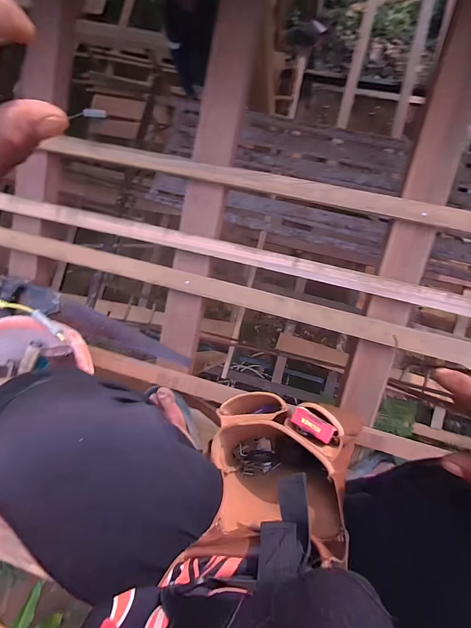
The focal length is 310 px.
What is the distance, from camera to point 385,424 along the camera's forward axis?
110.0 cm

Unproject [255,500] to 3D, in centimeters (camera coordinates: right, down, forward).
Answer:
(3.1, 28.6, 47.8)

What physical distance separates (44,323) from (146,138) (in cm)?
130.1

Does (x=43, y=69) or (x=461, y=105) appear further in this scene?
(x=43, y=69)

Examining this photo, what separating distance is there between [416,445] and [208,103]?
695 mm

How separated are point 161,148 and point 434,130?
1.378m

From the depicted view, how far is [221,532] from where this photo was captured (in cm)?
38.8

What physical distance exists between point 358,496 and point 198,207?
51.8 centimetres

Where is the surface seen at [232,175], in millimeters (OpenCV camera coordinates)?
(-4, -243, 545)

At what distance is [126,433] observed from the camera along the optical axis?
0.280m

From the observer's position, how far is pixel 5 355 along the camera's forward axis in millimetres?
644

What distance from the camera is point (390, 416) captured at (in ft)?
3.752

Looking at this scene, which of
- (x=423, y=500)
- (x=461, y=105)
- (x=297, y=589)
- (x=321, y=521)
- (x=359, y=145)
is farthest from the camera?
(x=359, y=145)

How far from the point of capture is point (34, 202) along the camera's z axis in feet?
2.019

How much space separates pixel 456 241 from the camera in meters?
1.167

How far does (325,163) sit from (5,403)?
4.581 feet

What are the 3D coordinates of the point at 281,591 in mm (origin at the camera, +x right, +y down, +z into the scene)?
(34, 203, 228)

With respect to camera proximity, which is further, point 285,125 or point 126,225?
point 285,125

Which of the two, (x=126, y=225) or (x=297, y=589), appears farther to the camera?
(x=126, y=225)

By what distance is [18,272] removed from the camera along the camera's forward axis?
68.2 cm

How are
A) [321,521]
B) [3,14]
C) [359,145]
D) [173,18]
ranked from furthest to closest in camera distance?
[173,18] > [359,145] > [321,521] > [3,14]

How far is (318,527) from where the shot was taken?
1.221 ft

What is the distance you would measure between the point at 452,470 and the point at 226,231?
2563 mm
